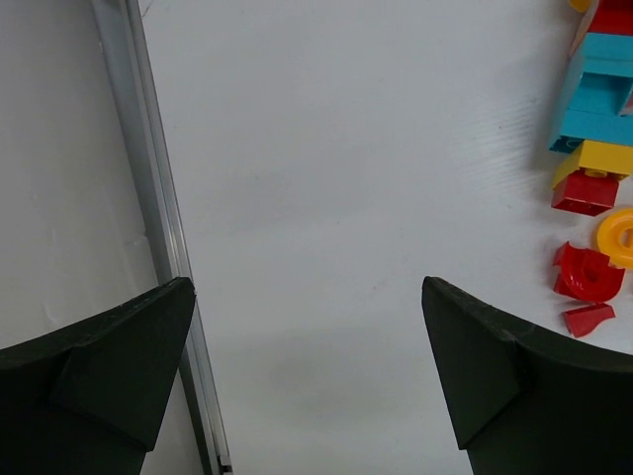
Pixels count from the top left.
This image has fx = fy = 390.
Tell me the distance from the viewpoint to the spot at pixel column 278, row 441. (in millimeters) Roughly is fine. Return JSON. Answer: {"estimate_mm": 405}
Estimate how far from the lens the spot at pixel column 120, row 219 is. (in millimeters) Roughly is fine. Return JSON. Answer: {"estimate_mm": 480}
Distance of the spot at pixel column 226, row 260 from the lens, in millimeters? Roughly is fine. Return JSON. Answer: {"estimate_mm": 419}
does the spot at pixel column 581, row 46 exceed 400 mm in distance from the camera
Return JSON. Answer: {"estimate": false}
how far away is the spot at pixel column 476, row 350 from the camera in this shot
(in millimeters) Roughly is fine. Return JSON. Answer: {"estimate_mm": 99}
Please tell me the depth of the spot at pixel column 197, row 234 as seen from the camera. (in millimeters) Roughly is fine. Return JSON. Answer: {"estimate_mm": 430}
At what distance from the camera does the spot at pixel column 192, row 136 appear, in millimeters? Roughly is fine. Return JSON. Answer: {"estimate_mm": 428}
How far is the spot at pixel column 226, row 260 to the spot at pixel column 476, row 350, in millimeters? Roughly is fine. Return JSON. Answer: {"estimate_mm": 350}
